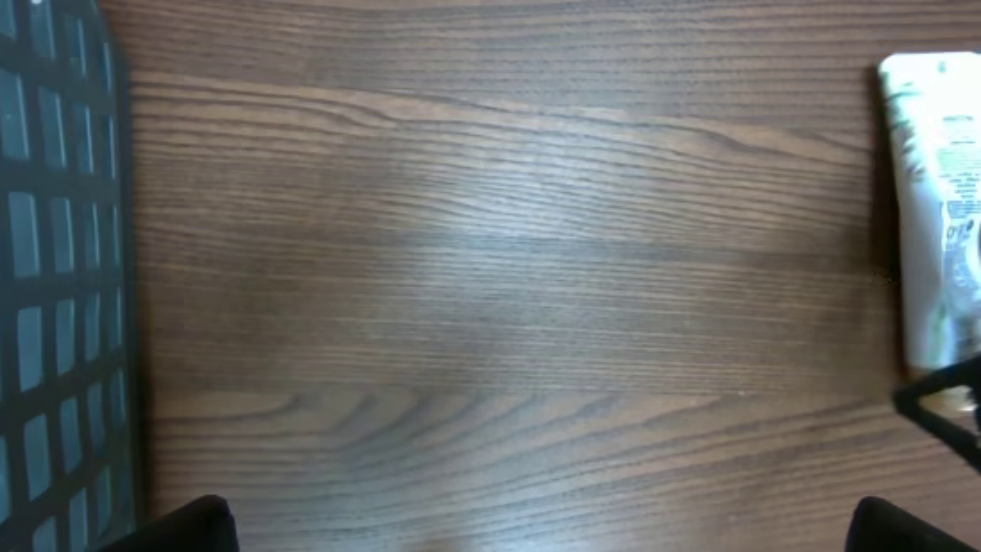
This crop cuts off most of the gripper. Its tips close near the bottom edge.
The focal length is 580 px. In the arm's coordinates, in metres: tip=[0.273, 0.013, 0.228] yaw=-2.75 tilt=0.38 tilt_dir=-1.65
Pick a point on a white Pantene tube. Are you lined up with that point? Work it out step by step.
White Pantene tube: at (940, 86)
Where the gripper would land: (454, 333)
Gap right in the image ≈ 0.276 m
Gap up in the image ≈ 0.144 m
Image right, in the arm's axes = (cos(yaw), sin(yaw)) = (cos(-2.75), sin(-2.75)) = (-0.924, -0.382)
Image up, in the arm's axes = (-sin(yaw), cos(yaw)) = (0.382, -0.924)
Move = gap right × image right + gap up × image up = 0.276 × (-0.924, -0.382) + 0.144 × (0.382, -0.924) = (-0.200, -0.238) m
Goal = tip + move = (0.273, 0.013) + (-0.200, -0.238) = (0.073, -0.225) m
Length of the move = √((-0.200)² + (-0.238)²) = 0.311 m
Lined up (within 0.02 m)? 0.311 ≥ 0.02, so no
